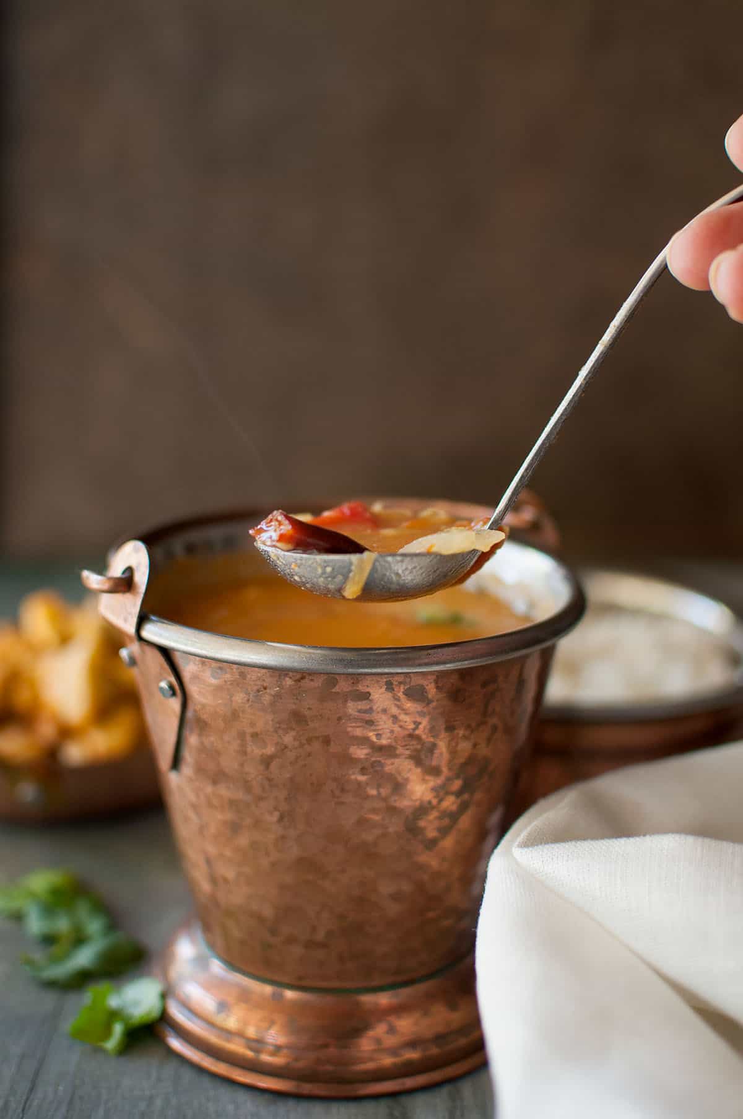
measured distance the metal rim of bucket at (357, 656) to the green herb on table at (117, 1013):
5.1 in
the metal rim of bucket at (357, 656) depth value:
14.3 in
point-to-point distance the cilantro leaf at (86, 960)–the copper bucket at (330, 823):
4.0 in
